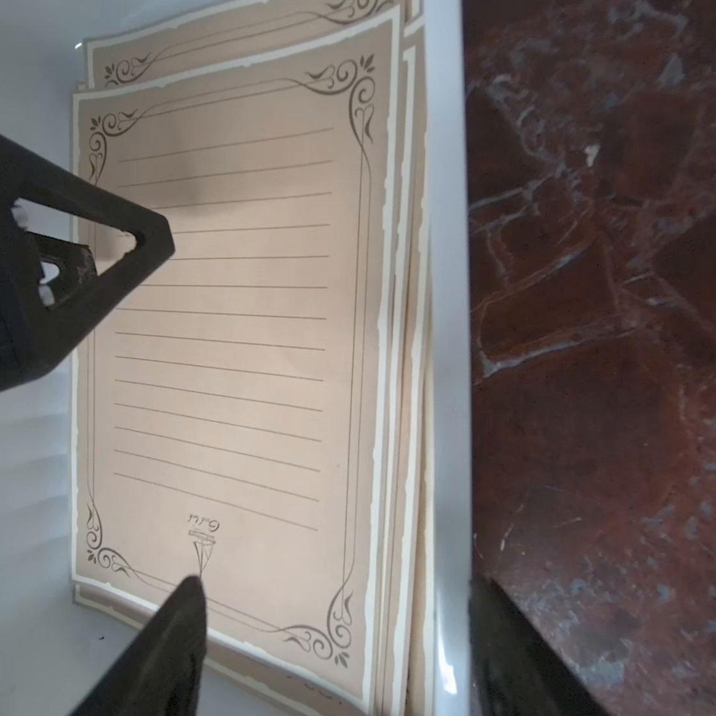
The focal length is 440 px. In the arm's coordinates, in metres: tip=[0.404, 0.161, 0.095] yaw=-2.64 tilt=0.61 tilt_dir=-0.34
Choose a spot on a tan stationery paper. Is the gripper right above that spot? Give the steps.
Tan stationery paper: pixel (234, 366)
Where the gripper would land: (422, 487)
Offset right in the image ≈ -0.090 m
Offset up in the image ≈ 0.039 m
Image right, in the arm's axes = (cos(yaw), sin(yaw)) = (cos(-2.64), sin(-2.64)) = (-0.877, -0.481)
Image up, in the arm's axes = (-sin(yaw), cos(yaw)) = (0.481, -0.877)
Move = offset right × image right + offset up × image up = -0.090 × (-0.877, -0.481) + 0.039 × (0.481, -0.877) = (0.098, 0.009) m
Target = tip + move = (0.404, 0.161) + (0.098, 0.009) = (0.502, 0.170) m
Distance to move = √(0.098² + 0.009²) = 0.098 m
Lined up (within 0.02 m)? 0.098 ≥ 0.02, so no
